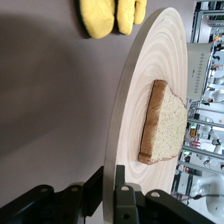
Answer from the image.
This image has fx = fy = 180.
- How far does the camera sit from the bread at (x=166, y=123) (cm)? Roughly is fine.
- ~24 cm.
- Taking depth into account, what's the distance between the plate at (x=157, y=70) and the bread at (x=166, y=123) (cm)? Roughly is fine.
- ~7 cm.
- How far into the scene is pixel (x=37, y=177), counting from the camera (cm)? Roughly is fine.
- ~25 cm.
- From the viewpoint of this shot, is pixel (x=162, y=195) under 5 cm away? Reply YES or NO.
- NO.
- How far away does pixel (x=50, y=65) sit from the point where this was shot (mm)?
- ~238 mm.
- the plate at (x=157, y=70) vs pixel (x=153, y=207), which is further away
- The plate at (x=157, y=70).
